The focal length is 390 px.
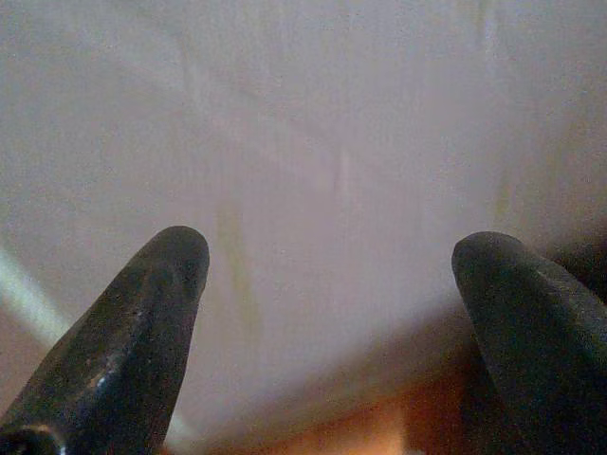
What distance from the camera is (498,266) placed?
0.081 meters

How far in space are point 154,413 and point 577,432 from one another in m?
0.069

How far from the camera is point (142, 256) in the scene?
7.8 centimetres

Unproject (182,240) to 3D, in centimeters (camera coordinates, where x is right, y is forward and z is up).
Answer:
(-2.9, 8.9, -0.3)

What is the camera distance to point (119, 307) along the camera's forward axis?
0.065 meters

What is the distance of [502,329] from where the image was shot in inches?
3.09

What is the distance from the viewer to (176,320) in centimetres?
7.6

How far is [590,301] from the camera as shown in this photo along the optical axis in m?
0.064

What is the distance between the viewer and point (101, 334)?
6.0 cm

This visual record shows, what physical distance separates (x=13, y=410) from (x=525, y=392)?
8.3 centimetres

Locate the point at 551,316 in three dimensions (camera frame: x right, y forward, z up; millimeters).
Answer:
(42, 65, -15)

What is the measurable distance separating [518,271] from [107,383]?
0.245 feet

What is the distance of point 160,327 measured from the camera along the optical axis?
0.226ft

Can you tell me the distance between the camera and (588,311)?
0.204 feet

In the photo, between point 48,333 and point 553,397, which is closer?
point 553,397

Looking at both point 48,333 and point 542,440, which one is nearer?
point 542,440

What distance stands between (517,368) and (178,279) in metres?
0.069

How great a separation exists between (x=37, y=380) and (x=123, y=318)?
0.014 metres

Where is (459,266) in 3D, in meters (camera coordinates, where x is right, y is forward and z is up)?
(0.040, 0.099, -0.010)

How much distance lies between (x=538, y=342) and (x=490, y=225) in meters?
0.235
